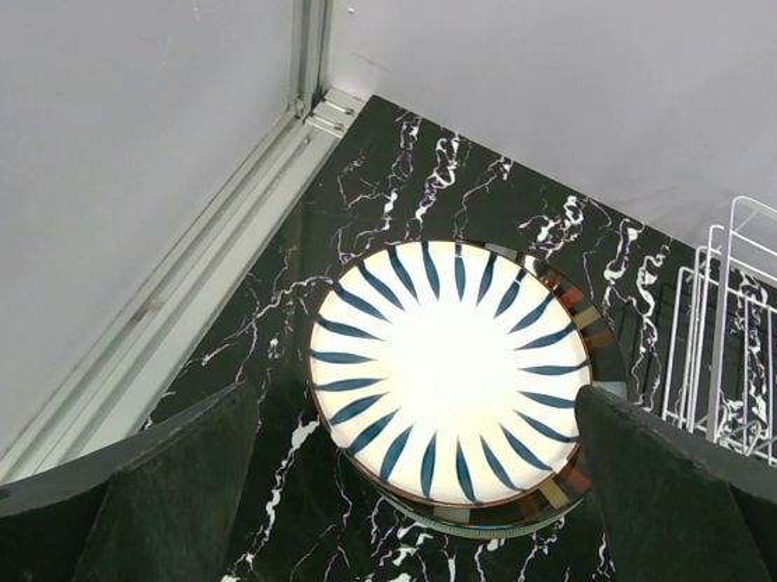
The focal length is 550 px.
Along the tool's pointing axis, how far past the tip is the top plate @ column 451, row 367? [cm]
15.0 centimetres
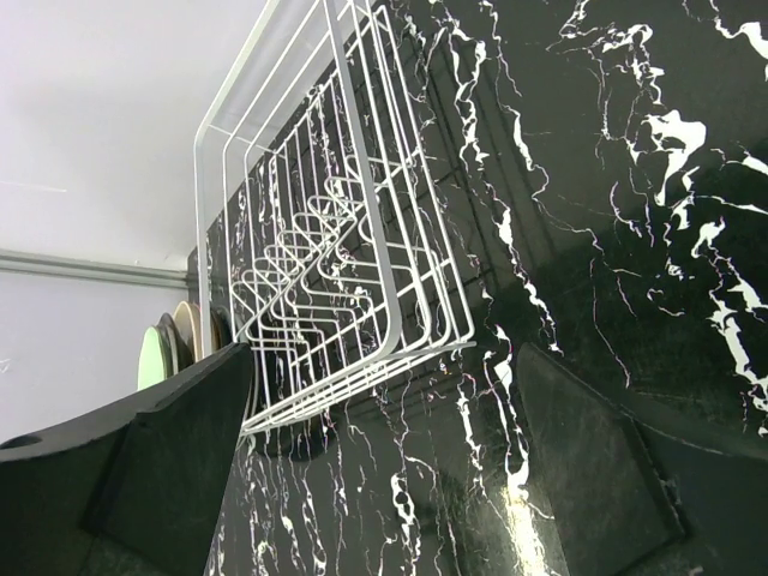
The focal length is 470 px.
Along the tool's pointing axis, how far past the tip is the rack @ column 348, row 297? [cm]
23.9 centimetres
